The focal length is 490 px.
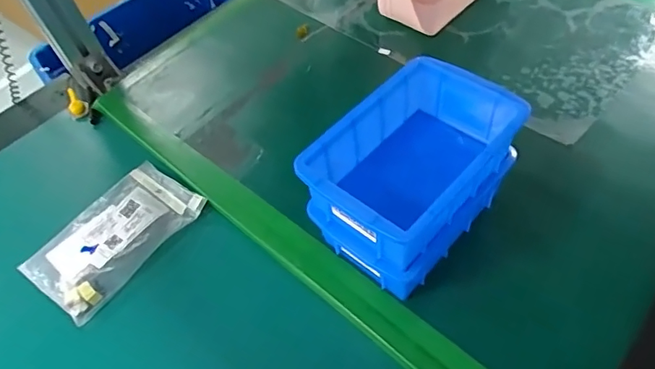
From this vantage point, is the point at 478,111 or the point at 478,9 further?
the point at 478,9

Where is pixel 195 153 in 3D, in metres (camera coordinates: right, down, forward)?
(-0.127, -0.030, 0.477)

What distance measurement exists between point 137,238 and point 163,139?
10.6 cm

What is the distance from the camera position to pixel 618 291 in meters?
0.39

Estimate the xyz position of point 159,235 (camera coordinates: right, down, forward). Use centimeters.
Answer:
(-14.8, 4.5, 43.6)

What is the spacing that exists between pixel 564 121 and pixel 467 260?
172 millimetres

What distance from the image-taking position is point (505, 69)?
50.2cm

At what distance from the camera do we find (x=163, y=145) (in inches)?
18.92

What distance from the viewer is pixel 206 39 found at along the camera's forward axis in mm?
582

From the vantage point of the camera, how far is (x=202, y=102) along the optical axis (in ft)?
1.69

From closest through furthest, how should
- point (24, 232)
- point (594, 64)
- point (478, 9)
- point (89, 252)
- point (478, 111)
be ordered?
point (478, 111) < point (89, 252) < point (594, 64) < point (478, 9) < point (24, 232)

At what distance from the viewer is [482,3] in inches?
22.31

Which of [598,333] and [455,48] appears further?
[455,48]

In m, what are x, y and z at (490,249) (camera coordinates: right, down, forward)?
(0.130, 0.052, 0.395)

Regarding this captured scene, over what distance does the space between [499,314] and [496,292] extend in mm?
17

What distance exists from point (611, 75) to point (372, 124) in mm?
274

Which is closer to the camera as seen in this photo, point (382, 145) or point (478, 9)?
point (382, 145)

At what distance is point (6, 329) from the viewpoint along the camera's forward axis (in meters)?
0.70

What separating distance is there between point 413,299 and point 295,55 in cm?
30.1

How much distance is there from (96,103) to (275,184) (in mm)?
231

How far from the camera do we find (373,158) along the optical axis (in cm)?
38.7

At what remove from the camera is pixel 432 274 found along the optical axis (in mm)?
373

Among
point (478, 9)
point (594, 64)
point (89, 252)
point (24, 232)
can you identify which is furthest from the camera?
point (24, 232)
